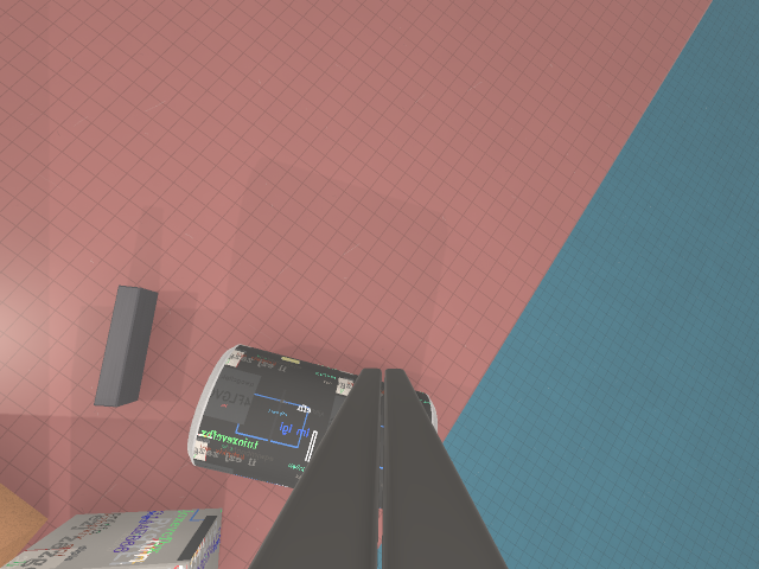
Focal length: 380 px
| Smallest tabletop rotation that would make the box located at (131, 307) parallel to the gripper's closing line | 86 degrees |
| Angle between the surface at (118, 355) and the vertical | 90 degrees |
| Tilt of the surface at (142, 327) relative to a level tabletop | 90 degrees |
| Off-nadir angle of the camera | 12 degrees |
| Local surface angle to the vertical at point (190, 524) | 0 degrees |
